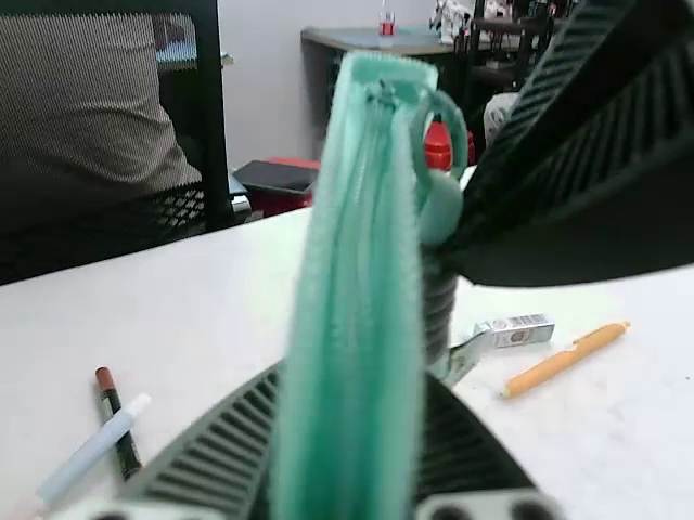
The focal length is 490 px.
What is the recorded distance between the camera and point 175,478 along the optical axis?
84 mm

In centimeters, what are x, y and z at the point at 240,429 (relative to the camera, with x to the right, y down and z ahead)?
(-1.9, 3.4, 9.7)

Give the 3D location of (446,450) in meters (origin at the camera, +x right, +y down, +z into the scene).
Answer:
(0.020, 0.036, 0.092)

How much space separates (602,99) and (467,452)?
0.07m

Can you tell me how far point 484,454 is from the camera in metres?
0.09

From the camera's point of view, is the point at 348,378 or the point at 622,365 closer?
the point at 348,378

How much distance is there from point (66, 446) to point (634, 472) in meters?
0.35

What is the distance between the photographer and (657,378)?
15.28 inches

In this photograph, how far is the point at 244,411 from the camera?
10.3 centimetres

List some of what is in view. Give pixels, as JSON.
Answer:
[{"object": "small silver packet", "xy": [515, 328]}, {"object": "orange-yellow pen", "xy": [564, 359]}]

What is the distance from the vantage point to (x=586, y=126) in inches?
3.55

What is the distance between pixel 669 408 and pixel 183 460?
0.39 m

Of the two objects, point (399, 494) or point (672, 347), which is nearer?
point (399, 494)

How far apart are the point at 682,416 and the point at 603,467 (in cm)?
8.9

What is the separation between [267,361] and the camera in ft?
1.20

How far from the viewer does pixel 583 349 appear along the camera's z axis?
0.41 metres

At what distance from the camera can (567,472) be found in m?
0.31
